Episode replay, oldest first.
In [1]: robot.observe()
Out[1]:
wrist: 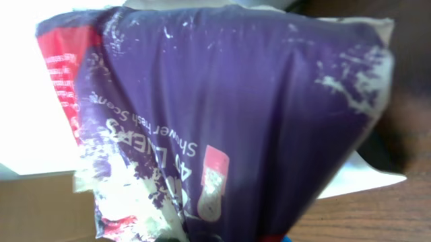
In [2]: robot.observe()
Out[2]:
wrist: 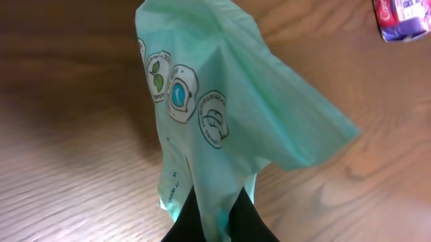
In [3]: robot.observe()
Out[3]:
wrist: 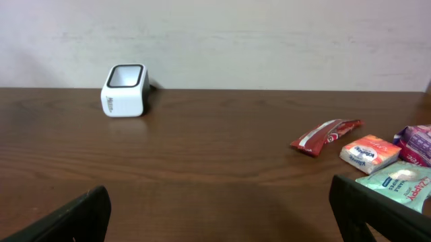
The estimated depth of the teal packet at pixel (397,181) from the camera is 274mm.
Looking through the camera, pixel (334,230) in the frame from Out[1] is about 173mm away.
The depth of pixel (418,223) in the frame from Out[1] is 130mm.
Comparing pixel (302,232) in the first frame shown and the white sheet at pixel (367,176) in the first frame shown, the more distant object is pixel (302,232) in the first frame shown.
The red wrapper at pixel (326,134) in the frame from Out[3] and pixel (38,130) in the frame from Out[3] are 563mm apart.
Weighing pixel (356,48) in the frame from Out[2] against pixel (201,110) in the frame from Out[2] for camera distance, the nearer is pixel (201,110) in the frame from Out[2].
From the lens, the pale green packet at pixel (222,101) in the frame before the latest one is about 82mm away.
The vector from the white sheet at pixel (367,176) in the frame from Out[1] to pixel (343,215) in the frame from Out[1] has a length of 41mm.
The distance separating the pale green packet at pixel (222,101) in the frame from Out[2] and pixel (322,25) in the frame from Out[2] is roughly 273mm.
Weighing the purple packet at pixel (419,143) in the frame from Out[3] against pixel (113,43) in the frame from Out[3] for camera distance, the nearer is the purple packet at pixel (419,143) in the frame from Out[3].
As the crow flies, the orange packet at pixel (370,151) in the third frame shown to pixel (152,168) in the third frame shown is 343mm.
